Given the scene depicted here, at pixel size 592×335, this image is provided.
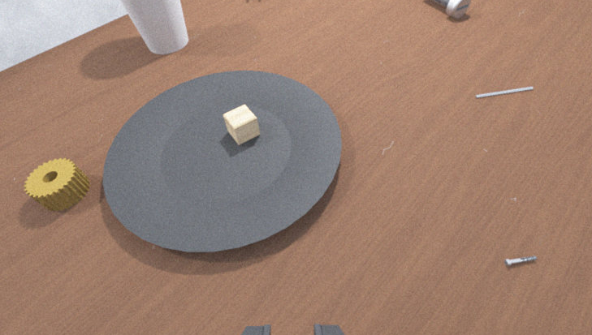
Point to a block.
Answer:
(241, 124)

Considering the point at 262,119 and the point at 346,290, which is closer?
the point at 346,290

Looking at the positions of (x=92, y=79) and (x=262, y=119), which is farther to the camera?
(x=92, y=79)

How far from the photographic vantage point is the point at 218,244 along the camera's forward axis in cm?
24.4

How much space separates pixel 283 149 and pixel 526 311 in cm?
22.2

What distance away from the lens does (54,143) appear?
0.341m

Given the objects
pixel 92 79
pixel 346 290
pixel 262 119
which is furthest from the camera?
pixel 92 79

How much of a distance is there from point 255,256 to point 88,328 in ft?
0.412

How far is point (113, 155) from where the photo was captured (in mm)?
307

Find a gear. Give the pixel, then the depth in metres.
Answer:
[59, 189], 0.274 metres

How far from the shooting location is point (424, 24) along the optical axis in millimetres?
442

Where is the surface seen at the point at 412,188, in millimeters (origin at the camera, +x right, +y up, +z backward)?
(101, -18, -282)

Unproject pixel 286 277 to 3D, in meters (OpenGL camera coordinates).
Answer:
(-0.008, -0.082, -0.240)

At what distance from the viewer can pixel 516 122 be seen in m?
0.322

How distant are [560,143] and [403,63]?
179 millimetres

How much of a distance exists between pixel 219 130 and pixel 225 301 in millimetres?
172

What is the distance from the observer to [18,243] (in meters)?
0.269

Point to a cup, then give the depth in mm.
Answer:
(153, 10), 384 mm

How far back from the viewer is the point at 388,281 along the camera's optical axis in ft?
0.768

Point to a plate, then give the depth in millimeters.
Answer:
(216, 178), 296 millimeters

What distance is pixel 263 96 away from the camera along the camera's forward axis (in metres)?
0.355

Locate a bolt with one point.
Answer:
[519,260]
